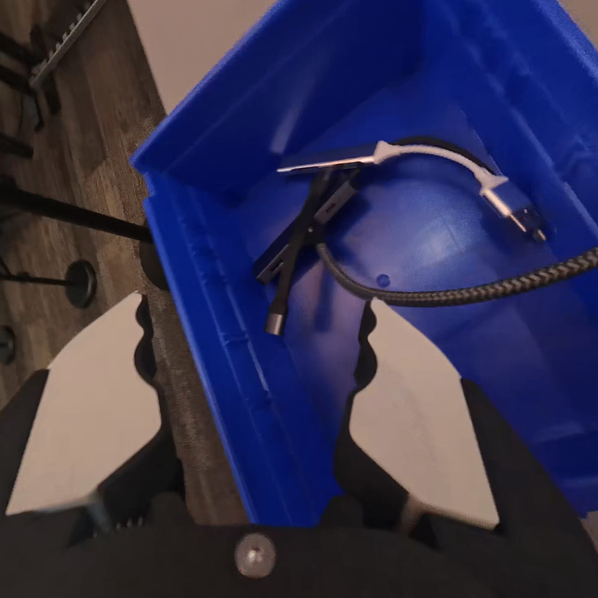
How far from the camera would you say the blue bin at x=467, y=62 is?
21.3 cm
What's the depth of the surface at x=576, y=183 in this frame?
17.3 cm
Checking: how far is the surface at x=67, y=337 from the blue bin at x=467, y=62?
197.0 cm
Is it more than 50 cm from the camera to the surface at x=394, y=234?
No
